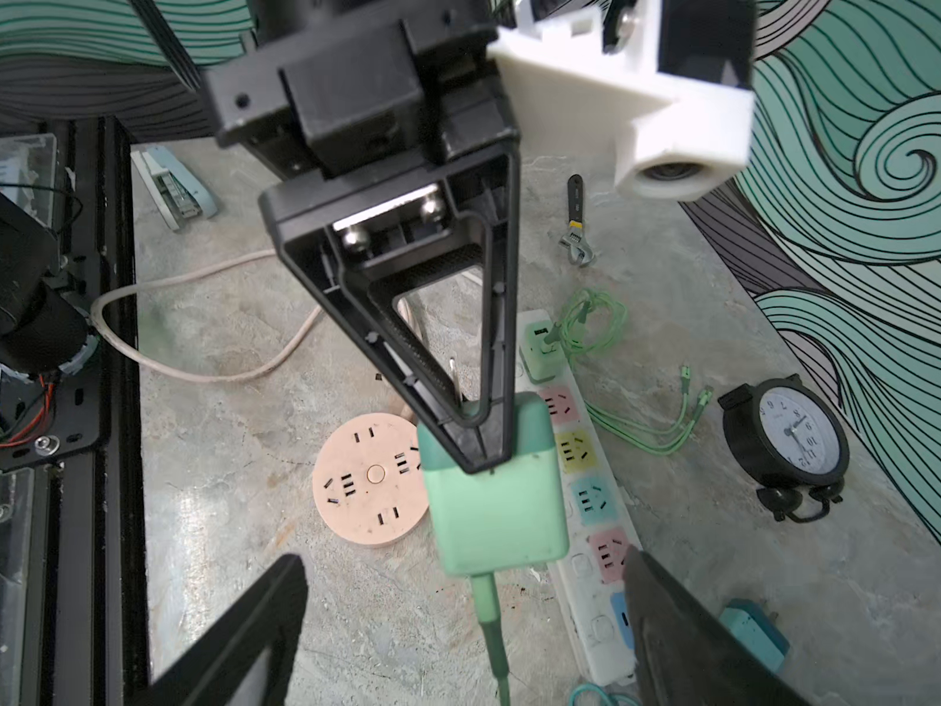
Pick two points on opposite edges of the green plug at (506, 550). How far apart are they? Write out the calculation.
True span ≈ 3.9 cm
Edges: (440, 562), (568, 539)
Span in the image = √((568 - 440)² + (562 - 539)²) = 130 px
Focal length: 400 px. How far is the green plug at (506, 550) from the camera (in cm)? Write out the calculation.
Depth = focal length × true span / span in the image = 400 × 3.9 / 130 = 12.0 cm
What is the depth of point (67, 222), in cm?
42.1
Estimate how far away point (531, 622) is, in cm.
32.4
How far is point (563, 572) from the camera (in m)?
0.315
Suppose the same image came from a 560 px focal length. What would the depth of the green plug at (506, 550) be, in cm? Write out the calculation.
Depth = focal length × true span / span in the image = 560 × 3.9 / 130 = 16.8 cm
